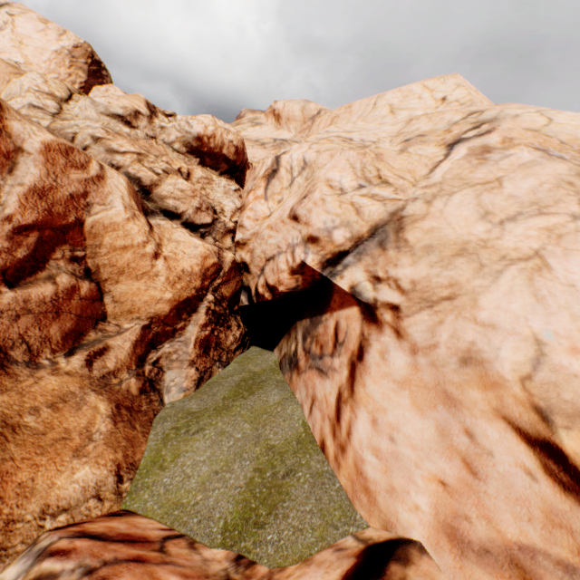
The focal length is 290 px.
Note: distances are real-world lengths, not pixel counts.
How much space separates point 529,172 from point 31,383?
472 inches

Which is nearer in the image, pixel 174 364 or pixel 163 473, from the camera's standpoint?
pixel 163 473

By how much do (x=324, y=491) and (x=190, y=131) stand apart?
1282 centimetres

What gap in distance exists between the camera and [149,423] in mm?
8984

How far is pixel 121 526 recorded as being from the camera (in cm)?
590

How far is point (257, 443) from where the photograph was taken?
318 inches

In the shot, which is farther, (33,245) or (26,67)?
(26,67)

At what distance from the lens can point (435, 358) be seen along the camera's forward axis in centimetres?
530

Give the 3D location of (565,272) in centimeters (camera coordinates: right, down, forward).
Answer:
(452, -29, 475)

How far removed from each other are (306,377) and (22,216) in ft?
27.1

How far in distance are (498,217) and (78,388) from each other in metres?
10.4

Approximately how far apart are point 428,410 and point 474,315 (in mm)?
1865

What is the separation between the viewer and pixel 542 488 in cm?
375

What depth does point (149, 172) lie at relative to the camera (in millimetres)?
9586

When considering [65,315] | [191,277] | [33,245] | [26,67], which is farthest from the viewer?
[26,67]

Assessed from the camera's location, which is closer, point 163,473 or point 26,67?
point 163,473

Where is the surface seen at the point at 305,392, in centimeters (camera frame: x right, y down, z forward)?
(50, 325, 916)

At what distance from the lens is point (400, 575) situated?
14.7 ft

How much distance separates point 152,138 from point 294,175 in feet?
18.8

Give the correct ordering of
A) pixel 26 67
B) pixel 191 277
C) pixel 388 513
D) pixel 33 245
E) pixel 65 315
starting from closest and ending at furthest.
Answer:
1. pixel 388 513
2. pixel 33 245
3. pixel 65 315
4. pixel 191 277
5. pixel 26 67

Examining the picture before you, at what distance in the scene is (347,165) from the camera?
9133 mm

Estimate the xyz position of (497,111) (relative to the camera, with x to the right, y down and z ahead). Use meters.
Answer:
(6.30, -5.45, 8.83)

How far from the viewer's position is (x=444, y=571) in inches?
175
